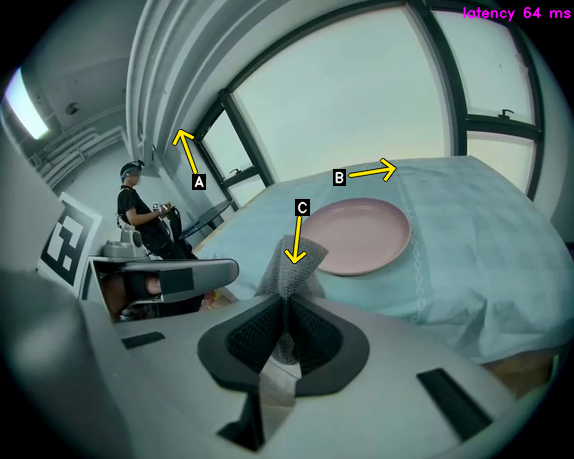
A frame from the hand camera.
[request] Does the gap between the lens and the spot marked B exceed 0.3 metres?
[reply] yes
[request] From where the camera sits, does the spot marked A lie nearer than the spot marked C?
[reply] no
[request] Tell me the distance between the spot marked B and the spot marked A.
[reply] about 2.12 metres
